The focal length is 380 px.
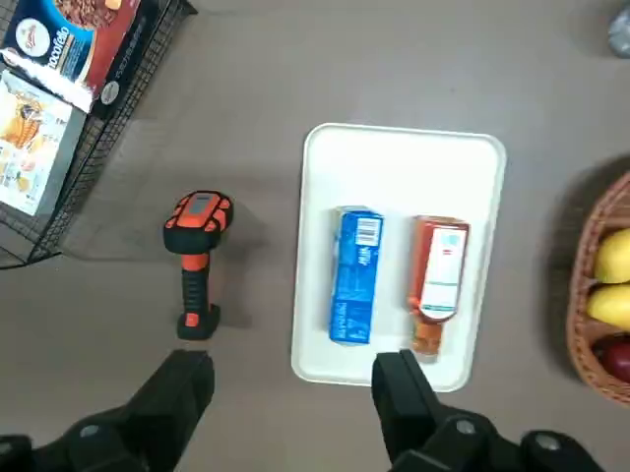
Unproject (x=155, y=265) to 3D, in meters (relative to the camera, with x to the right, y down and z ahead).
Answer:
(-0.239, 0.037, 0.556)

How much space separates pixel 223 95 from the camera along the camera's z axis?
0.50 meters

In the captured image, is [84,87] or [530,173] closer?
[84,87]

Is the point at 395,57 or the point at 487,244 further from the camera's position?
the point at 487,244

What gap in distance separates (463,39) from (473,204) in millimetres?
210

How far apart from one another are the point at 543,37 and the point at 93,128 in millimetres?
595

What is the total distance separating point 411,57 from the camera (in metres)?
0.48

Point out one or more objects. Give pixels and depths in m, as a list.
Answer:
- tray (404, 157): 0.507 m

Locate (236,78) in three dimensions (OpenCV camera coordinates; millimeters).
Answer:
(-106, -212, 495)

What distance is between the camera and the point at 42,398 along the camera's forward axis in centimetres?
60.8

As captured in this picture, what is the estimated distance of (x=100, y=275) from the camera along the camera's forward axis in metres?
0.56

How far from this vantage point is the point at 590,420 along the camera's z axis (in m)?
0.58

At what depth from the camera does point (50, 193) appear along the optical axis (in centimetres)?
50.3

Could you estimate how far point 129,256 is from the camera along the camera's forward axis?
55.5cm

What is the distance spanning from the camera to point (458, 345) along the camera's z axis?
56.1cm

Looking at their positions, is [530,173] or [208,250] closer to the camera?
[208,250]

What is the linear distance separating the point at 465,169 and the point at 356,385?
35.4cm

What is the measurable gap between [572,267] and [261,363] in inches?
18.54
